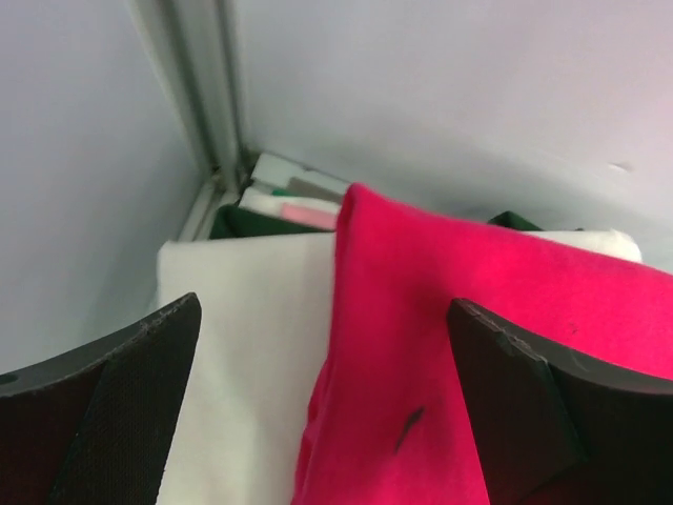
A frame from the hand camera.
The range from the camera to the spot at pixel (610, 471) is 2.7 inches.
From the lens, the white t-shirt at (253, 348) is about 7.2 inches away.
Ranking the spot at pixel (213, 404) and the spot at pixel (325, 83) by depth, the farther comes out as the spot at pixel (325, 83).
The camera depth at the spot at pixel (346, 118) is 8.9 inches.
The spot at pixel (515, 392) is at a depth of 3.9 inches.
In camera coordinates, the spot at pixel (4, 296) has a depth of 5.6 inches.
